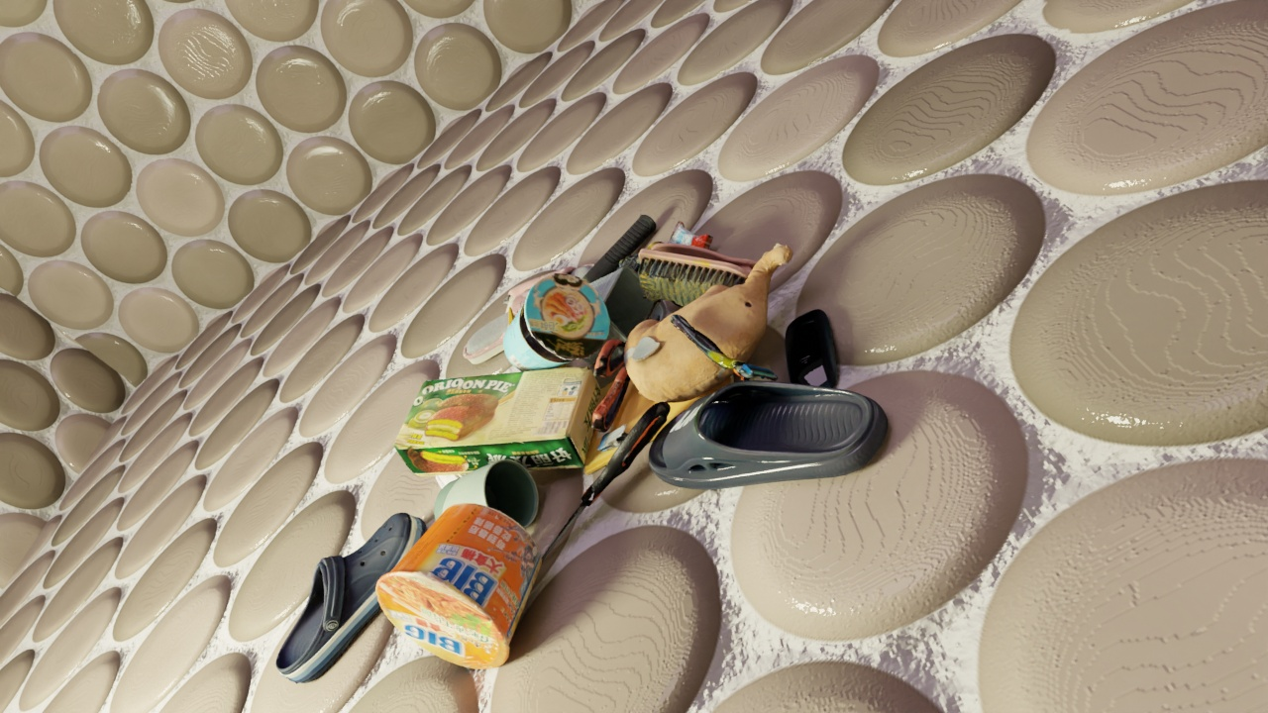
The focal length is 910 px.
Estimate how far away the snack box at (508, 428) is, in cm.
111.4
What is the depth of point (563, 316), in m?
1.075
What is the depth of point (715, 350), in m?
0.914
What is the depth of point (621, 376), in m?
1.077
